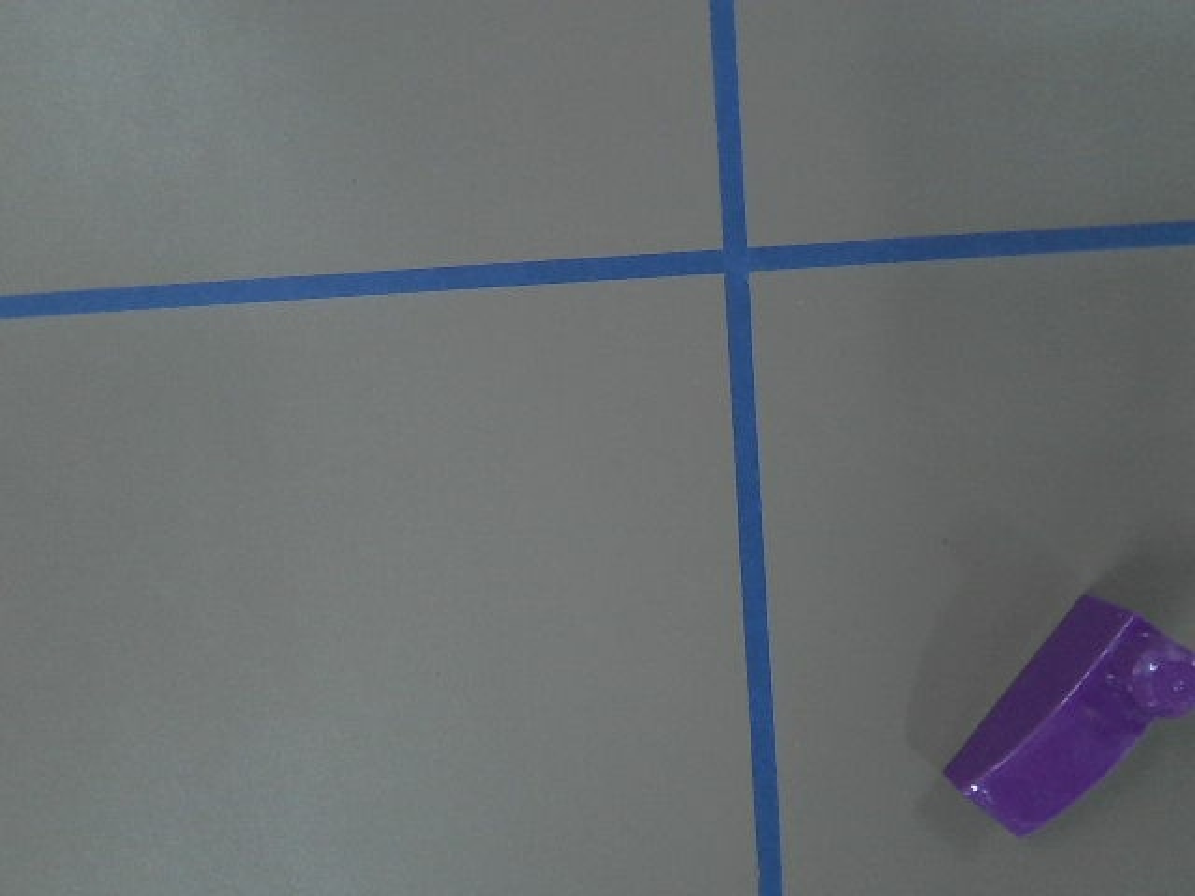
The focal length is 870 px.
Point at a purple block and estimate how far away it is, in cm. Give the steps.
Pixel: (1076, 719)
Edge pixels: (999, 824), (1157, 627)
Size in the image = √((1157 − 999)² + (824 − 627)²) = 253 px
Actual size ≈ 9.6 cm
Distance from the camera = focal length × actual size ÷ size in the image = 870 × 9.6 ÷ 253 = 33.0 cm
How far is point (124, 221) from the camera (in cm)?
37.0
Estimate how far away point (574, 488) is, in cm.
36.3
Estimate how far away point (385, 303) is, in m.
0.366
